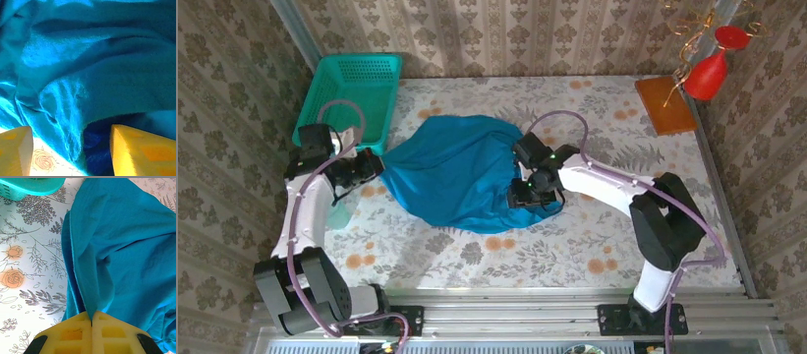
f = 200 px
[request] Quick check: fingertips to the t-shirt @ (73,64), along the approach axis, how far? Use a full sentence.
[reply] Along where the gripper points, the separation between its tips and the t-shirt @ (73,64) is 3.9cm.
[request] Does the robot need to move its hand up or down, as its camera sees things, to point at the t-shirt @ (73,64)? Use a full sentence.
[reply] For the jaws to point directly at the t-shirt @ (73,64), the camera frame direction is up.
